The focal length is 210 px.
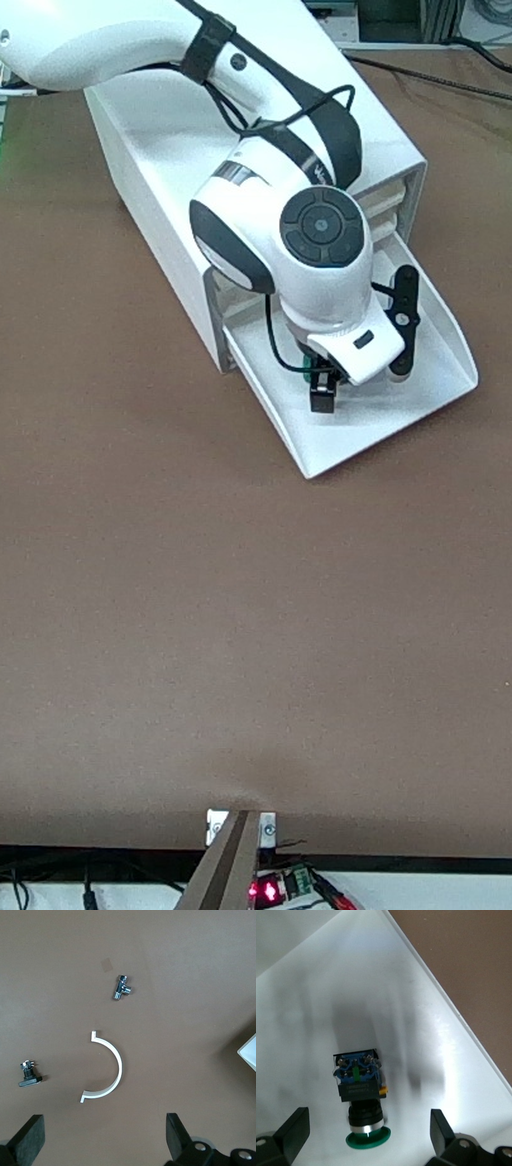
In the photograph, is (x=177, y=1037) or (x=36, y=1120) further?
(x=177, y=1037)

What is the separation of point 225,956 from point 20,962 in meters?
0.505

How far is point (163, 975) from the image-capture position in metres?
0.515

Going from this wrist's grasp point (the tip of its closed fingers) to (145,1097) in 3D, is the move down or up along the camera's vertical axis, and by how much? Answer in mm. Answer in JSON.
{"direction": "down", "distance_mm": 98}

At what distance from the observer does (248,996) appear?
0.529m

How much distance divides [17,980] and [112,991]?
0.241 m

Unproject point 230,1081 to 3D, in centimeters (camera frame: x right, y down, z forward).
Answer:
(27.6, 11.7, 56.3)

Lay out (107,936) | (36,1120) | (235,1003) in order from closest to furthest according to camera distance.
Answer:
1. (36,1120)
2. (107,936)
3. (235,1003)

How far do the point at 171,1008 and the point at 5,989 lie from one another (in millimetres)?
421

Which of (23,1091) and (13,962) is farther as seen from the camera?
(23,1091)

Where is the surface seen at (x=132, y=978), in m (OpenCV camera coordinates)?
(0.012, -0.149, 0.515)

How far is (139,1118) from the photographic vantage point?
1.883 feet

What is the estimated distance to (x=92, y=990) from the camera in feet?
1.696

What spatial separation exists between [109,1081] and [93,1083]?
4.4cm

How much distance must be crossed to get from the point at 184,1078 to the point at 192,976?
265 mm

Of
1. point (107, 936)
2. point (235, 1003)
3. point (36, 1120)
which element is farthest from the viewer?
point (235, 1003)

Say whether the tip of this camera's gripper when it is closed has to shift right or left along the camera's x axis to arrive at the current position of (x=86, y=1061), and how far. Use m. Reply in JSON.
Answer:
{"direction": "left", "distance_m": 0.093}

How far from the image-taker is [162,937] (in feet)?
1.646

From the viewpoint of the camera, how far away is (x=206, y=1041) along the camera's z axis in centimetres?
54.4

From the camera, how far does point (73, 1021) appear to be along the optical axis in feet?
1.731

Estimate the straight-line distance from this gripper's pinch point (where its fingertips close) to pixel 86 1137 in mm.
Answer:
482

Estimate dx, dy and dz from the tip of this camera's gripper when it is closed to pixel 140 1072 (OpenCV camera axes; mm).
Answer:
(51, 28, 390)

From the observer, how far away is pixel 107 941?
19.66 inches

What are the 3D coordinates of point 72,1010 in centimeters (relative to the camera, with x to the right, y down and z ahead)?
(-14.1, -7.0, 52.3)

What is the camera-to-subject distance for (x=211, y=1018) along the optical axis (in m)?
0.536

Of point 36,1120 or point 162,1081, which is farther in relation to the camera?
point 162,1081

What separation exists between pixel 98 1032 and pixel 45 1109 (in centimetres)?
26.7
